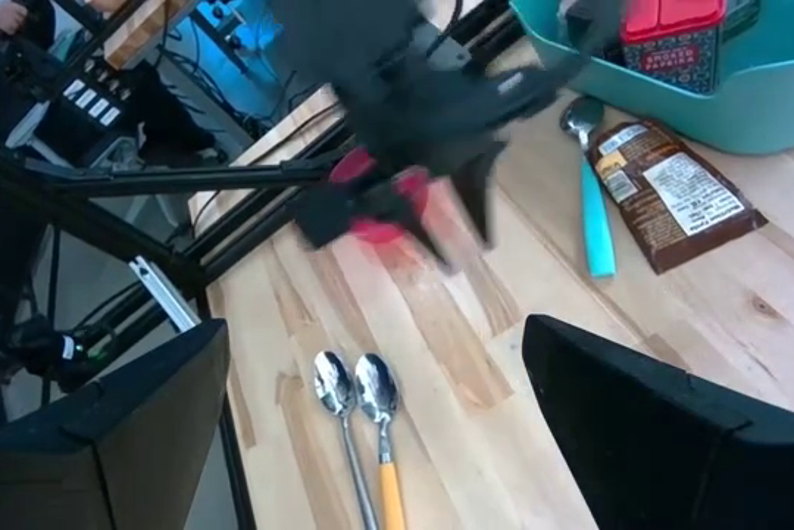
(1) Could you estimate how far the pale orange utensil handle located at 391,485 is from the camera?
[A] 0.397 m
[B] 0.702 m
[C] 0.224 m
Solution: A
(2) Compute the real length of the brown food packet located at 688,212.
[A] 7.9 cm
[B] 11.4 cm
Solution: B
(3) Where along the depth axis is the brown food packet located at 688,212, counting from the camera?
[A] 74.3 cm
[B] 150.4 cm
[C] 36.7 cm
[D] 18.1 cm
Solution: C
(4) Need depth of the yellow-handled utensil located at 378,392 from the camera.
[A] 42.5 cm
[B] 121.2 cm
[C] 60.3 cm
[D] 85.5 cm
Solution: A
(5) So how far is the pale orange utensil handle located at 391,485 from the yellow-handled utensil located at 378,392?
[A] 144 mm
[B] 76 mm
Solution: B
